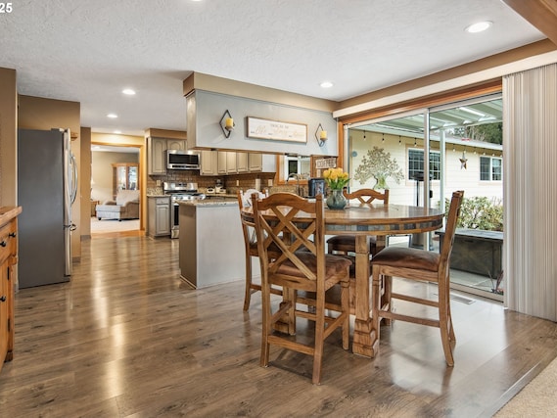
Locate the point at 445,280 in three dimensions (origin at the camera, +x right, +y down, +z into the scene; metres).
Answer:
(1.04, 0.44, 2.09)

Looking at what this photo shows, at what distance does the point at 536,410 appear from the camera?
5.43 ft

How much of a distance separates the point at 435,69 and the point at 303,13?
6.06 ft

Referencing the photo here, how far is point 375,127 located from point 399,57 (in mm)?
1879

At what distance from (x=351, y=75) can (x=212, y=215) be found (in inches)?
86.9

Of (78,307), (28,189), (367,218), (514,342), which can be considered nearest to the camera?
(367,218)

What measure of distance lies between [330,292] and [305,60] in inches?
88.9

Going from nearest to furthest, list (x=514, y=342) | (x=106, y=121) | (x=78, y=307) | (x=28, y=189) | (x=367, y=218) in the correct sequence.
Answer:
(x=367, y=218) → (x=514, y=342) → (x=78, y=307) → (x=28, y=189) → (x=106, y=121)

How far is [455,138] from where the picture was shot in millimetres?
4234

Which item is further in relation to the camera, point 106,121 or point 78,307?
point 106,121

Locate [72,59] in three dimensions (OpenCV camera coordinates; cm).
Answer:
(-201, -146, 332)

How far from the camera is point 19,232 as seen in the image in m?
3.75

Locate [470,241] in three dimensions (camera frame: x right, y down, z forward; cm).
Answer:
(223, 38, 392)

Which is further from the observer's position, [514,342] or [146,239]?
[146,239]

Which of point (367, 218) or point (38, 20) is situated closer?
point (367, 218)

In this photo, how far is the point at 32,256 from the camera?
382 centimetres

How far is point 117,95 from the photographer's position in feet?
15.1

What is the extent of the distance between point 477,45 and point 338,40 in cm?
124

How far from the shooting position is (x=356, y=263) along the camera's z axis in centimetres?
227

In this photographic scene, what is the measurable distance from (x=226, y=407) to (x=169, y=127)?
6504mm

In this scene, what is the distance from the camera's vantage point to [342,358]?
2.15 metres

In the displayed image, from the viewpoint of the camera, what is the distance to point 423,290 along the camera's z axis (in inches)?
140

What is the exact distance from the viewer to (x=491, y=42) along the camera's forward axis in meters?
2.90
